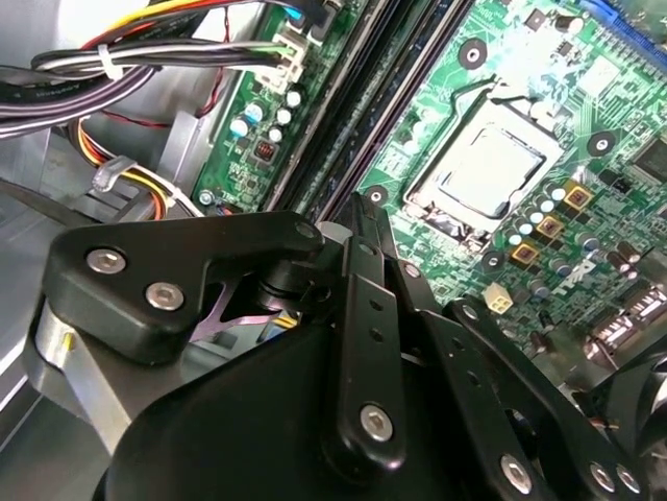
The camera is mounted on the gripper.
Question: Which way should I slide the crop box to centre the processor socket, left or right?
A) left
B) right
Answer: B

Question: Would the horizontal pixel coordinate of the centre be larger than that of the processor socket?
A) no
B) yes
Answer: A

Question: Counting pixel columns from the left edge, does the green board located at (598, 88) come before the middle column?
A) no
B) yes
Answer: A

